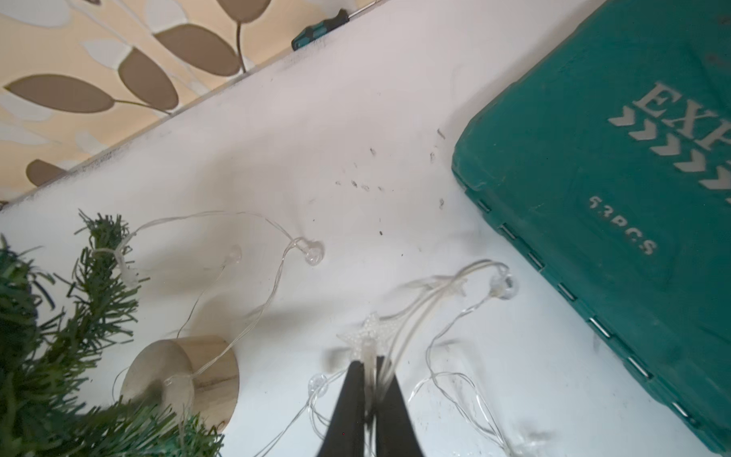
From the look of it, the surface at (450,407) is 21.0cm from the camera.
From the lens, the surface at (587,92) is about 18.3cm away.
The surface at (297,246) lies at roughly 29.1cm from the camera.
Of the pair the surface at (92,162) and the surface at (368,402), the one farther out is the surface at (92,162).
From the look of it, the surface at (491,55) is 27.2cm from the camera.
The distance between the lens and the surface at (96,34) is 32.5cm.
As the crow flies, the surface at (96,34) to the surface at (587,92) is 52.1cm.
